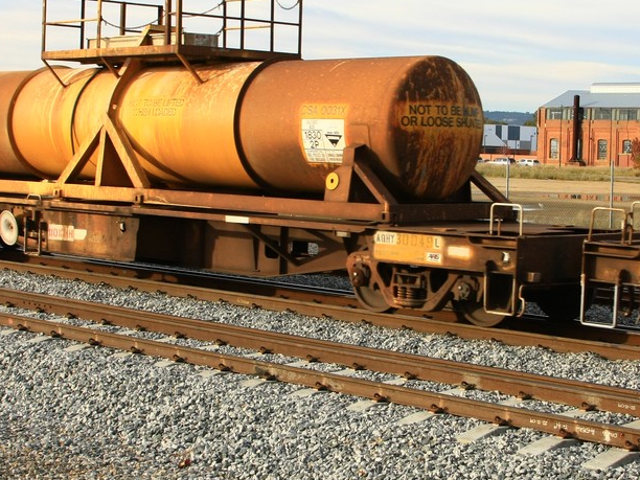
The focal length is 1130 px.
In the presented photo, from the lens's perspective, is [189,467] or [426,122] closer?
[189,467]

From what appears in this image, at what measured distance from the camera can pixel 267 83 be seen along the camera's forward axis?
1456 centimetres

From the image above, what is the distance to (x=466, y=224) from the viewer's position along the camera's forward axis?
13.8 metres

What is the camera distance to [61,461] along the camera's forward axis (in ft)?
25.9

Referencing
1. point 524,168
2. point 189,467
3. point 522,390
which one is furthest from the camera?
point 524,168

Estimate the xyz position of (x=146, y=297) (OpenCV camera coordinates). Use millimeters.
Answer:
(-2278, 758, 14941)

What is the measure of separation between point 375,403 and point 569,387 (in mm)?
1573

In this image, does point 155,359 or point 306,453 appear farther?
point 155,359

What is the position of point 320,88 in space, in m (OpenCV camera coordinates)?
(0.01, -1.85, 13.75)

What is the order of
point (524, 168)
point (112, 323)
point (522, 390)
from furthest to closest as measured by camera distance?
point (524, 168) → point (112, 323) → point (522, 390)

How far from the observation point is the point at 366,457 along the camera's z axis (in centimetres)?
762

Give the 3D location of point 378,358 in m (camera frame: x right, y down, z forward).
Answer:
(0.53, 1.08, 10.34)

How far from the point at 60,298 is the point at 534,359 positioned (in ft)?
20.2

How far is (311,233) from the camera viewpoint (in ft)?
46.6

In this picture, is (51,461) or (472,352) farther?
(472,352)

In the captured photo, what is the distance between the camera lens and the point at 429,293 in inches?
503

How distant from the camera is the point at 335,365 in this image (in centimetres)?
1048

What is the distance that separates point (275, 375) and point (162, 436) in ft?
5.55

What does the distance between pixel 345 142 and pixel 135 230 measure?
4029 millimetres

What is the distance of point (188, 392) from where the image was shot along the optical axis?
9450mm

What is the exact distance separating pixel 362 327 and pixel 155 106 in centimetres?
513

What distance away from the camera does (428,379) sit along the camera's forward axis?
32.4ft

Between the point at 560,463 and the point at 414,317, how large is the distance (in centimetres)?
559
